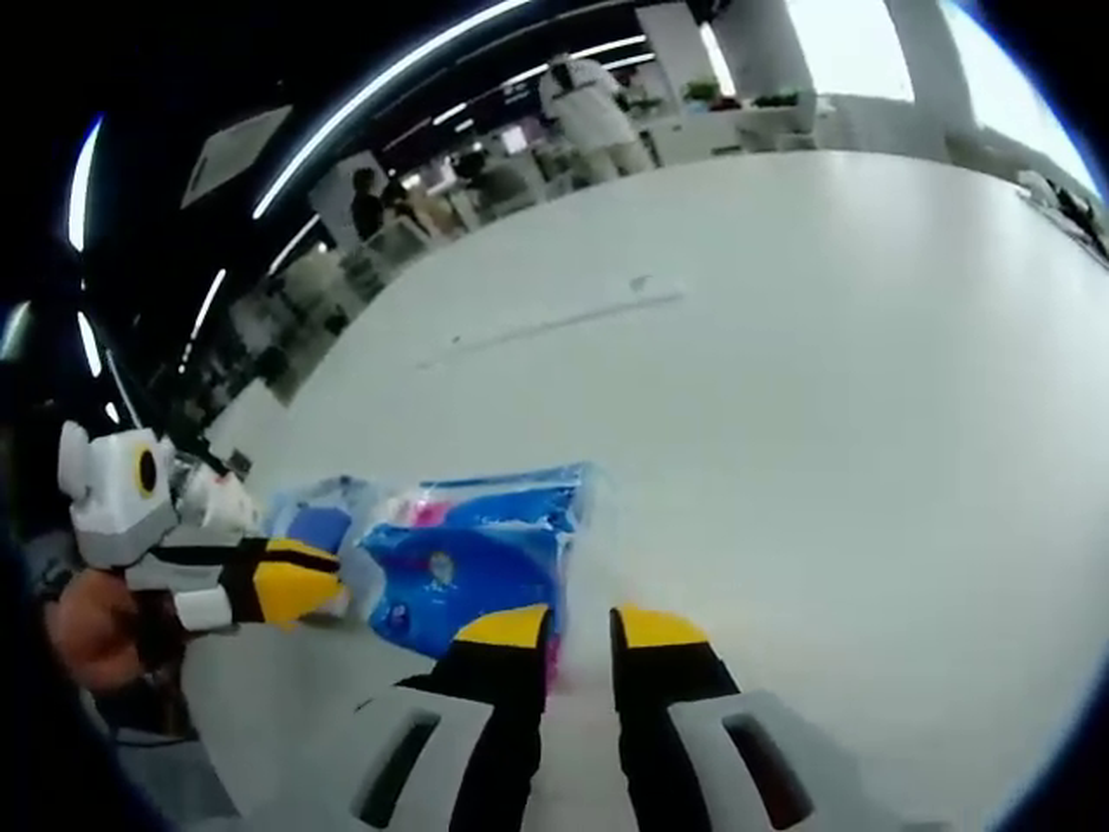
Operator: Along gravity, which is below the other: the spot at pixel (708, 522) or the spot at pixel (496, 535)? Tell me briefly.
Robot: The spot at pixel (708, 522) is lower.
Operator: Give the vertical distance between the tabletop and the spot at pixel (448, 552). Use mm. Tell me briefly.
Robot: It's 19 mm up.
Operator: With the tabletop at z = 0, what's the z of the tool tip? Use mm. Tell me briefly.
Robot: The drop is 24 mm.
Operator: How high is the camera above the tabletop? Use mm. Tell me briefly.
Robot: The camera is at 151 mm.
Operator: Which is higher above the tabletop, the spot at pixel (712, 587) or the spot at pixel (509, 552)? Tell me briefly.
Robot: It's the spot at pixel (509, 552).
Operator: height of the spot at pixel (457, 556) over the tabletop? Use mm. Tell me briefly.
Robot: It's 17 mm up.
